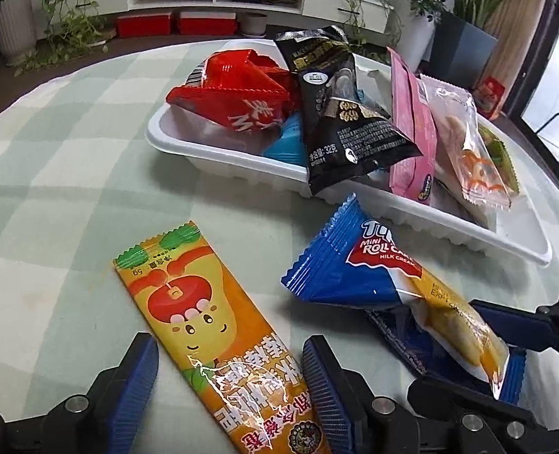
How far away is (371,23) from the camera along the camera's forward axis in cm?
156.1

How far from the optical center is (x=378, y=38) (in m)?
1.703

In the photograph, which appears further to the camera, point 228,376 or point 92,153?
point 92,153

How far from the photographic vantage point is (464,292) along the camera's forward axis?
0.552 feet

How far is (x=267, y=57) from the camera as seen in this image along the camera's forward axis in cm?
19.0

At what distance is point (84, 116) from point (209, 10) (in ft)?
6.024

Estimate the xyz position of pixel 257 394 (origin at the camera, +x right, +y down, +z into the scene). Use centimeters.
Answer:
(-0.6, 6.0, 10.5)

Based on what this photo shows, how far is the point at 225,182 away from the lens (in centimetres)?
18.3

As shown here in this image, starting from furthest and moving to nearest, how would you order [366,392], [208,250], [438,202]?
[438,202] → [208,250] → [366,392]

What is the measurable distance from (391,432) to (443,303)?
6.4 centimetres

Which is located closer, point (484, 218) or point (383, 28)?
point (484, 218)

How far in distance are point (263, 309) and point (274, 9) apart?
1918 mm

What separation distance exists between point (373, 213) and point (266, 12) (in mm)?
1973

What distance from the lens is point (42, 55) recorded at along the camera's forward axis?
4.330 ft

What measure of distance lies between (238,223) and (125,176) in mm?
75

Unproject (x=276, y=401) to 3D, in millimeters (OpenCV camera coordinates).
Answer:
(1, 63, 105)

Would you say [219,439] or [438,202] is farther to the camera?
[438,202]

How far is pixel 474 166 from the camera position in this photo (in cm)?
17.4

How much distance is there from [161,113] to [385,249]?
0.140 m

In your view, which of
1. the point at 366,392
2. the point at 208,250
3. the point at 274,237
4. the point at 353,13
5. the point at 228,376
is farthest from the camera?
the point at 353,13

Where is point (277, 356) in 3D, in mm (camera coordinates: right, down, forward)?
(0, 49, 116)

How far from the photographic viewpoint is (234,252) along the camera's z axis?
153mm

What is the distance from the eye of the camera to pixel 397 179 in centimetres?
17.3
